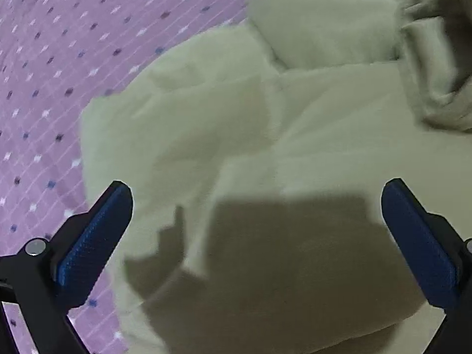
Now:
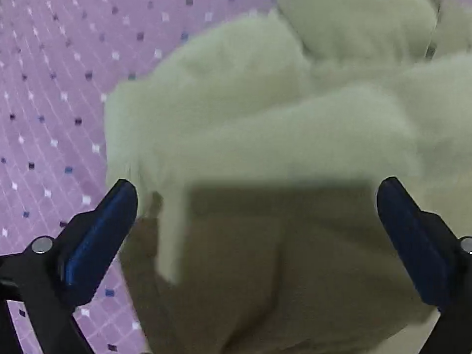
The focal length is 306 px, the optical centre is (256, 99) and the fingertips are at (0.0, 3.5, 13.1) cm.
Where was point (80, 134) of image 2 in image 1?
[61, 150]
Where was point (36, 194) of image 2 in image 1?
[22, 209]
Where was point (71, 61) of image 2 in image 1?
[52, 78]
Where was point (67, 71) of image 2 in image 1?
[48, 88]
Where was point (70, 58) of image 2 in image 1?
[51, 74]
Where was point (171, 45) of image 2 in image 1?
[146, 60]
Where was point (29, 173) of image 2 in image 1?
[15, 188]
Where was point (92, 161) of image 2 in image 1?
[71, 176]
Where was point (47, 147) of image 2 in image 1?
[31, 163]
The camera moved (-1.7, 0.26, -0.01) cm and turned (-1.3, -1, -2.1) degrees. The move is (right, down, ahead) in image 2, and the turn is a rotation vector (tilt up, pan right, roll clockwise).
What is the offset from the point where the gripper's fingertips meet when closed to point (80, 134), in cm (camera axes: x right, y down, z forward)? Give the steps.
Same point in image 1: (61, 150)
Lens distortion: too large to triangulate
Estimated depth ≈ 22.6 cm
Right of the camera ≈ -14.8 cm
Down from the camera ≈ 2.9 cm
From the fingertips = (right, down, depth) − fingertips = (-14.8, 2.9, 22.6) − (0.0, 3.5, 13.1) = (-14.8, -0.6, 9.5) cm
Is that point where the fingertips would close? no
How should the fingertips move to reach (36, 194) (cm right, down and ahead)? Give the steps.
Same point in image 1: (22, 209)
Lens distortion: too large to triangulate
Estimated depth ≈ 20.7 cm
Right of the camera ≈ -19.2 cm
Down from the camera ≈ 8.3 cm
From the fingertips = (right, down, depth) − fingertips = (-19.2, 8.3, 20.7) − (0.0, 3.5, 13.1) = (-19.2, 4.8, 7.6) cm
Is that point where the fingertips would close? no
